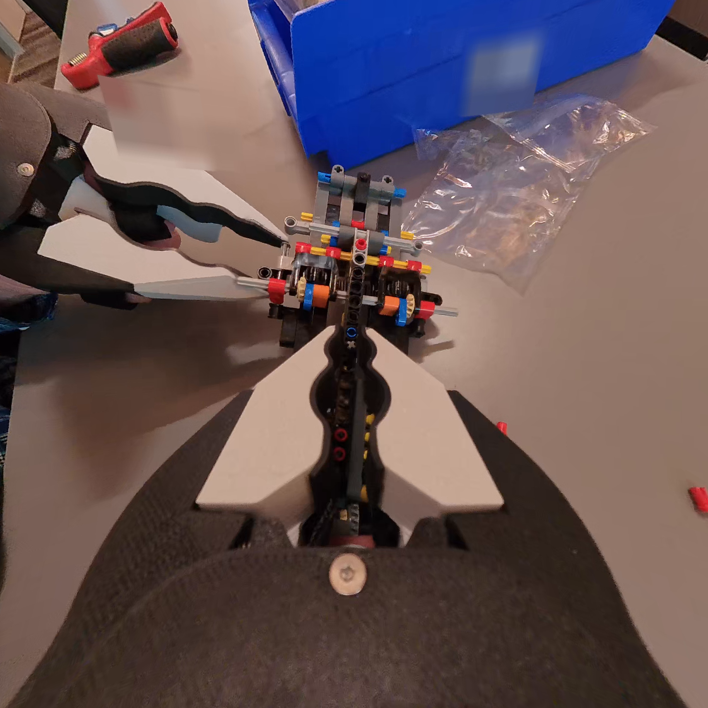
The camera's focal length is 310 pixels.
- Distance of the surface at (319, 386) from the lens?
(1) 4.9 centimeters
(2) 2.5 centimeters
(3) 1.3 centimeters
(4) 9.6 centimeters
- (4) 9.6 centimeters
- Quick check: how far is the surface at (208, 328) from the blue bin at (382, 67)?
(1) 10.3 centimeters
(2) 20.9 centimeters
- (2) 20.9 centimeters
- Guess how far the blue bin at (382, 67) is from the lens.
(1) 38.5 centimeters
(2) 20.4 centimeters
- (2) 20.4 centimeters
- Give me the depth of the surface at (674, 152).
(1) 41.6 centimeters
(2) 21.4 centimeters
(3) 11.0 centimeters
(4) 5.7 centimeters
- (2) 21.4 centimeters
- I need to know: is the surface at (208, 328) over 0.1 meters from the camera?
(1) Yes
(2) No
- (1) Yes
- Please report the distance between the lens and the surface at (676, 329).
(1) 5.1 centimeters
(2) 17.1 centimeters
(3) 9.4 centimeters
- (2) 17.1 centimeters
